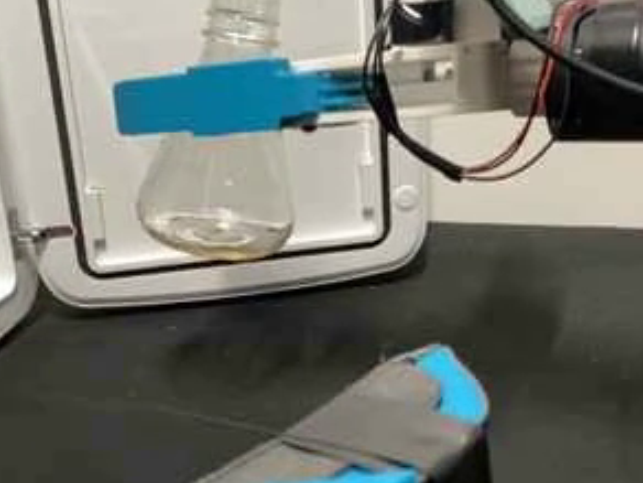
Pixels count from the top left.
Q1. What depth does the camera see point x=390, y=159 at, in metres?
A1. ~0.677 m

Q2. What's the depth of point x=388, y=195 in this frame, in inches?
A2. ~26.9 in

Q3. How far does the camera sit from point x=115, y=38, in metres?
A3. ~0.636 m

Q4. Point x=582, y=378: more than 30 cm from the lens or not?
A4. yes

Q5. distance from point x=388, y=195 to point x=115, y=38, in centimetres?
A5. ~20.9 cm

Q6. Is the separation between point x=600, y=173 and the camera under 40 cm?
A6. no

